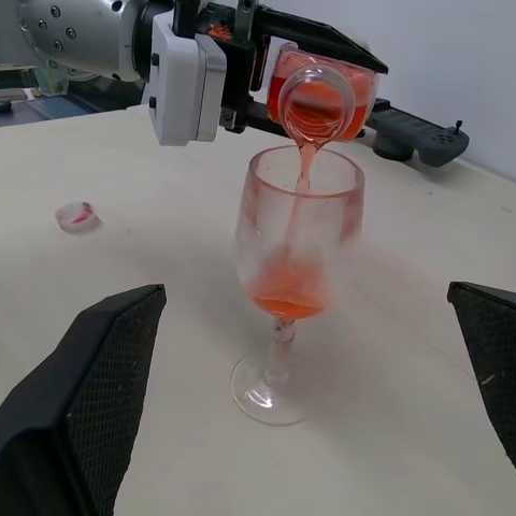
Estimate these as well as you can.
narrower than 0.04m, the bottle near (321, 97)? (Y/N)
N

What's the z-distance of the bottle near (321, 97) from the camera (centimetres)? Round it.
21cm

